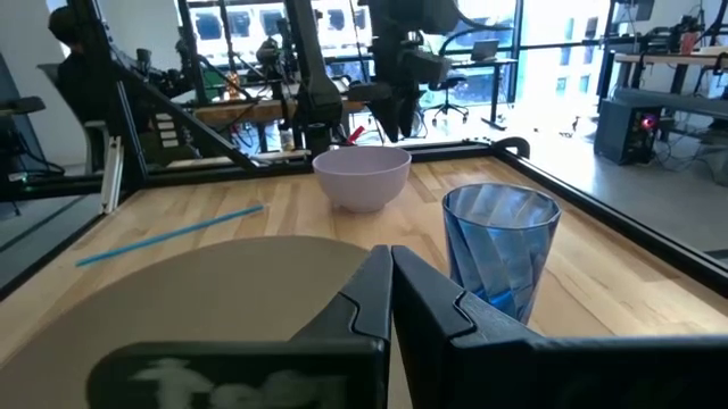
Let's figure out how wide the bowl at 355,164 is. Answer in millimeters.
124
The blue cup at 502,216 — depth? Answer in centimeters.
31.4
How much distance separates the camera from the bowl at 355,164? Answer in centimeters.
62.0
